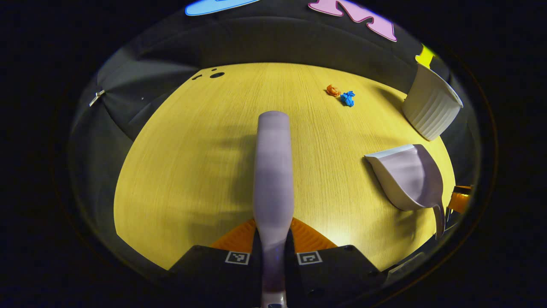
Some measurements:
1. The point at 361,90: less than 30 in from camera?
Yes.
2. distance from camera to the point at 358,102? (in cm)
The point at 358,102 sits 30.4 cm from the camera.
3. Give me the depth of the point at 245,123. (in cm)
From the lens, the point at 245,123 is about 24.7 cm away.
